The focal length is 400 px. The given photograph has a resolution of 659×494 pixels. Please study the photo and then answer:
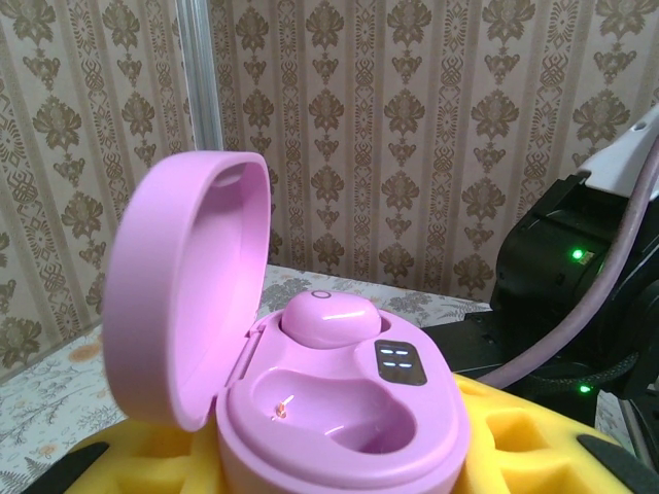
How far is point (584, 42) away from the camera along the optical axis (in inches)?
21.24

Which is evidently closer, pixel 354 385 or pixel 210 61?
pixel 354 385

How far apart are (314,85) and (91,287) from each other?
0.504m

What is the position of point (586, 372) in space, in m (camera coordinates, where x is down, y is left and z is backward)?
(0.057, -0.117, -0.183)

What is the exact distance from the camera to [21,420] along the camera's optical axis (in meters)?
0.444

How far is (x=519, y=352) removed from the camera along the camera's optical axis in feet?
0.633

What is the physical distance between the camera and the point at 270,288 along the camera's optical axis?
71.5 cm

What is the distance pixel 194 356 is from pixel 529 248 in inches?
7.51

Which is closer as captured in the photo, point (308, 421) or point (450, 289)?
point (308, 421)

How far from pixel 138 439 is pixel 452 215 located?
0.680 meters

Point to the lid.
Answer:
[185,288]

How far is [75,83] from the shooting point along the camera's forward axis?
1.880ft

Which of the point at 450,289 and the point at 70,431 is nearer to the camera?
the point at 70,431

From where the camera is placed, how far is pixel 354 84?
0.679 meters

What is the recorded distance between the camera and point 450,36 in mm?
598

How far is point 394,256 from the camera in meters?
0.767

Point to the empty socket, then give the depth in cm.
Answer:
(319, 401), 6.5 cm

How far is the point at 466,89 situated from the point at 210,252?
2.084ft

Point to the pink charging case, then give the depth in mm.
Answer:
(412,432), 56 mm

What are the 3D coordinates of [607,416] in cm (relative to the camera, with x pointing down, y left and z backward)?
(18.6, -30.2, -43.8)
